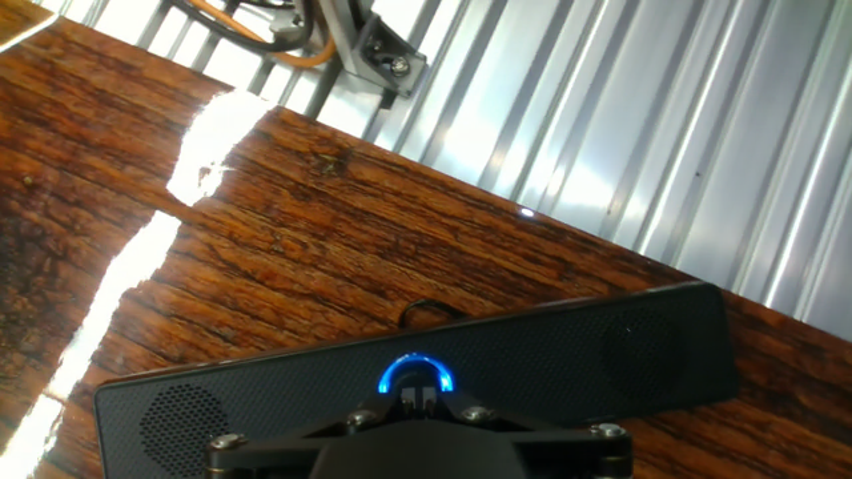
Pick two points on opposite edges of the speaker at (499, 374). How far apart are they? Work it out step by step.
Real size ≈ 31.2 cm
Edges: (98, 436), (728, 339)
Size in the image = √((728 - 98)² + (436 - 339)²) = 637 px
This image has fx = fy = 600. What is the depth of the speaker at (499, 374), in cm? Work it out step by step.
Depth = focal length × real size / size in the image = 600 × 31.2 / 637 = 29.4 cm
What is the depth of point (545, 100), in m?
0.384
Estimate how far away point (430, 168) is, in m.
0.377
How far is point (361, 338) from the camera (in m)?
0.300
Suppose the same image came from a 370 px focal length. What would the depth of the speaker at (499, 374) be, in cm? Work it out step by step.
Depth = focal length × real size / size in the image = 370 × 31.2 / 637 = 18.1 cm
